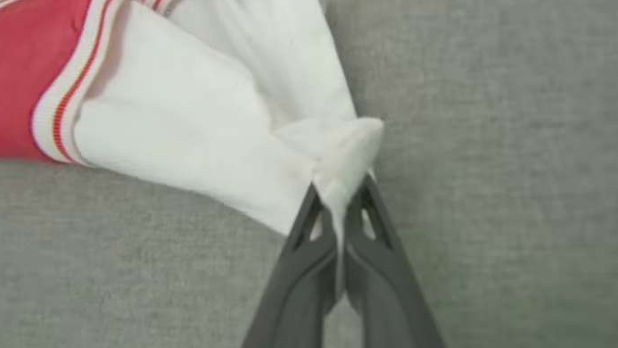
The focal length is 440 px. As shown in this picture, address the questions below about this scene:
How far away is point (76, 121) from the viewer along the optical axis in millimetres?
159

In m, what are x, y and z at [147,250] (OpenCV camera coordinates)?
(-0.052, 0.025, 0.146)

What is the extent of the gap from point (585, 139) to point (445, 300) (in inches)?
2.34

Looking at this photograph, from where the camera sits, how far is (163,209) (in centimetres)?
14.8

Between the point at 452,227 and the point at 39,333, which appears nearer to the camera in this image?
the point at 452,227

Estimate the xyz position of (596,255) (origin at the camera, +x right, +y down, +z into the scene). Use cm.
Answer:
(7.5, 2.1, 10.9)

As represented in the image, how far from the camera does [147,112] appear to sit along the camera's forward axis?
0.500 ft

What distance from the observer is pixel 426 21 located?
0.463ft

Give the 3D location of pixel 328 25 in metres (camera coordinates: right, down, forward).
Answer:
(0.007, -0.053, 0.152)

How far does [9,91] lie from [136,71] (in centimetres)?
5.8

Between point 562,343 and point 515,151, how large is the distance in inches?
2.03

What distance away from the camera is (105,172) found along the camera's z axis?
16.2cm

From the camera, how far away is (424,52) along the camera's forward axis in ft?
0.452

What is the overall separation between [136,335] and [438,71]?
4.91 inches

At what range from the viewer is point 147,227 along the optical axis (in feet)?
0.486

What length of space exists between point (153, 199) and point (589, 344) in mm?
135

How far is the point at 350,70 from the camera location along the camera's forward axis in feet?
0.470

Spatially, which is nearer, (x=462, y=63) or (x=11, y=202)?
(x=462, y=63)

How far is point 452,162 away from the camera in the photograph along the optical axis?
125 millimetres

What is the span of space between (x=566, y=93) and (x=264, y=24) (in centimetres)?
10.2
